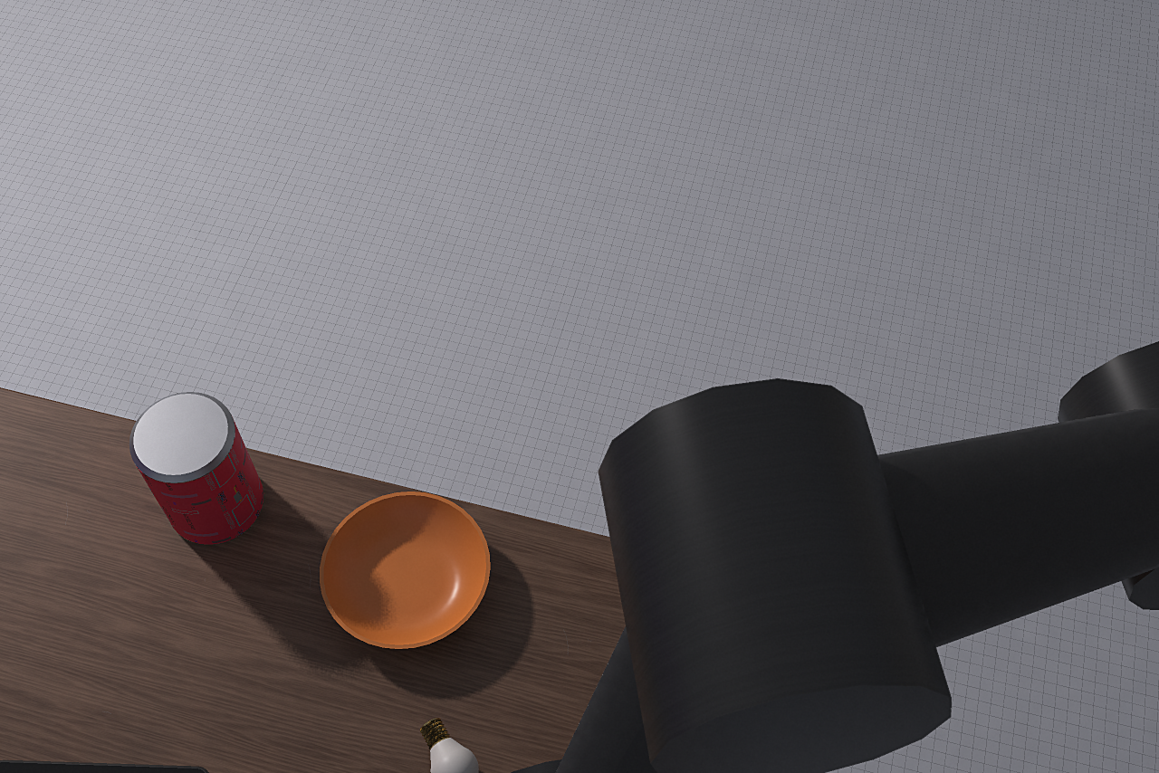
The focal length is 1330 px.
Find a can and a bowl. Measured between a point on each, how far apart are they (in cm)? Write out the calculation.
Can: at (197, 467), depth ≈ 92.5 cm
Bowl: at (405, 569), depth ≈ 99.9 cm
Difference in the image plane ≈ 15.7 cm
Depth difference = 99.9 − 92.5 = 7.4 cm
Total distance = √(difference in the image plane² + depth difference²) = √(15.7² + 7.4²) = 17.4 cm
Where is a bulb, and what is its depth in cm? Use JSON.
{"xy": [446, 750], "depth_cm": 90.3}
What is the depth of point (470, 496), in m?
1.954
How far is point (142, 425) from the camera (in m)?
0.942
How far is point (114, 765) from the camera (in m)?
0.918
